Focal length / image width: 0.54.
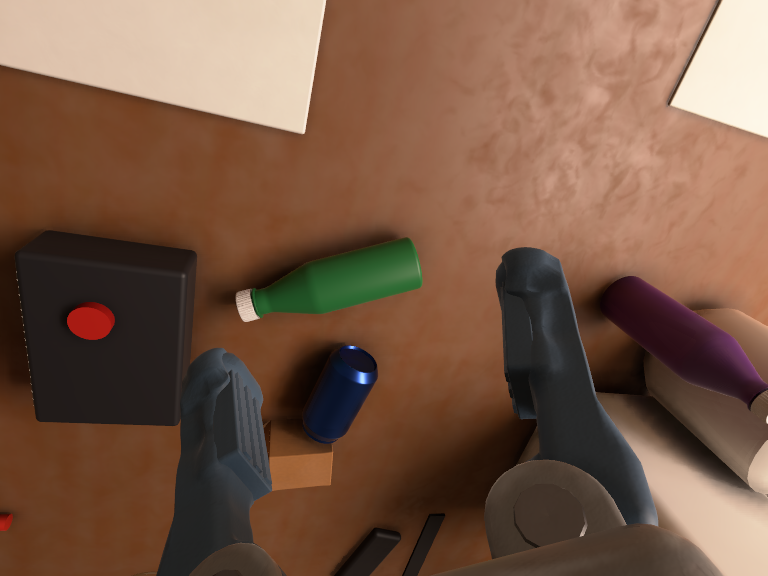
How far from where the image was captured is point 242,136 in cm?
41.3

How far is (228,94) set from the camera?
389 millimetres

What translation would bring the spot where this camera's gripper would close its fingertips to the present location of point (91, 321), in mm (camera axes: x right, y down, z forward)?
(-269, 20, 275)

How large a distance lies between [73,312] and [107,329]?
3.1cm

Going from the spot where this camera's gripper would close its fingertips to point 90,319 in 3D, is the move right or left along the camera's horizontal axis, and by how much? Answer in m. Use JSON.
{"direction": "left", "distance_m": 0.269}

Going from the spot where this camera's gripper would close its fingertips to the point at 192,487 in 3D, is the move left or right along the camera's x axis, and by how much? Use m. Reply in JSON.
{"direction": "left", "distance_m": 0.035}

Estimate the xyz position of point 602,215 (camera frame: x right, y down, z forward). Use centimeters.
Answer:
(27.6, -9.1, 53.8)

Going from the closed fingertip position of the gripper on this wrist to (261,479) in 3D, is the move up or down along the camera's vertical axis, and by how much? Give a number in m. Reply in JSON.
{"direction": "down", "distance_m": 0.031}

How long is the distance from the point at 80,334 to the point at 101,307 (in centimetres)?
3.3

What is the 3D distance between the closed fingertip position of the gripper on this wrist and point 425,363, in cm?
48.6

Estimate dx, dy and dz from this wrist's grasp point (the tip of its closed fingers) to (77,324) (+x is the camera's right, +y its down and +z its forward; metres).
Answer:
(-0.281, 0.022, 0.274)

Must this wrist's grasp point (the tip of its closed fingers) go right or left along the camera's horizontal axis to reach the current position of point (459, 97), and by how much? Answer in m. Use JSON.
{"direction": "right", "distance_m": 0.081}

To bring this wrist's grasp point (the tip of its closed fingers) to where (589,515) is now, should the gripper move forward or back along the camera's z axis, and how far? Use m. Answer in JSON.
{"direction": "back", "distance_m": 0.066}

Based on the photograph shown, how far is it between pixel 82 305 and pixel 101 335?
0.033m

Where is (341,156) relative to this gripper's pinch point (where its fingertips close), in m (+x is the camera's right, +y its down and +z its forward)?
(-0.040, -0.148, 0.318)

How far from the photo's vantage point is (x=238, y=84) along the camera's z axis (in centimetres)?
38.7

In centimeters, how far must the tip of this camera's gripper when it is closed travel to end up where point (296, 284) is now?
33.7

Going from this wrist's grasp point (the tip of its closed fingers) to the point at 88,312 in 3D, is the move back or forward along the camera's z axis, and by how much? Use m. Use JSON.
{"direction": "forward", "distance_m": 0.271}

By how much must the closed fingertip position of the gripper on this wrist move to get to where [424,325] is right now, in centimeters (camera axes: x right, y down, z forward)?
(5.7, 3.8, 44.1)

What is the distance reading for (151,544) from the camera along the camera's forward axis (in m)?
0.658
